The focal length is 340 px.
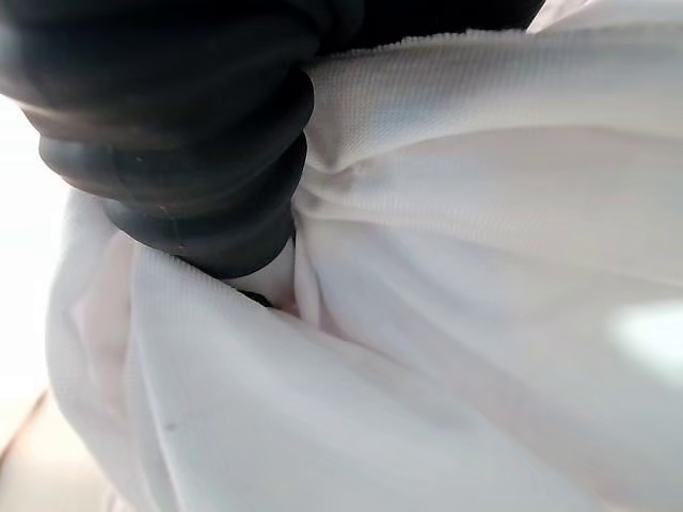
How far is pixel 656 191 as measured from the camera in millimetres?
79

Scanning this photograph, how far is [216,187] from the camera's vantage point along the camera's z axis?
0.062 meters

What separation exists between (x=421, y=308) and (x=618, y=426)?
0.068m

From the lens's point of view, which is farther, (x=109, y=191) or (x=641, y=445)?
(x=641, y=445)

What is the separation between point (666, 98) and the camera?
0.070 meters

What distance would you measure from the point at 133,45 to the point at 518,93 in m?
0.067

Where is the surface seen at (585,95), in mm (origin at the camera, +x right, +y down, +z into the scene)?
(52, -36, 69)

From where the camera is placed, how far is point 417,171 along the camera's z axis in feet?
0.236

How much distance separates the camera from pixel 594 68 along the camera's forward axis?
68 mm

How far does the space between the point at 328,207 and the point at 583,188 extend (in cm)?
5.9

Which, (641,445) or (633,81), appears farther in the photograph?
(641,445)

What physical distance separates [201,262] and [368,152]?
0.041 m

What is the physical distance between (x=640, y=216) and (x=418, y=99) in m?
0.063

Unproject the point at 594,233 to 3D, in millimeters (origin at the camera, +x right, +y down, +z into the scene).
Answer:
(64, -9, 82)

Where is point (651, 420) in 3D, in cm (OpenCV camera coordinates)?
(9.1, 4.2, 9.5)

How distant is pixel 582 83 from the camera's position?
68mm

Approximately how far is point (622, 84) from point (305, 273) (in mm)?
80

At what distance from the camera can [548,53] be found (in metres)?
0.066

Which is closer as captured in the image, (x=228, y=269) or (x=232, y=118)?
(x=232, y=118)

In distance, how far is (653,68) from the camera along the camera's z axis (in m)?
0.067

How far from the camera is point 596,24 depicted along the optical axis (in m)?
0.066
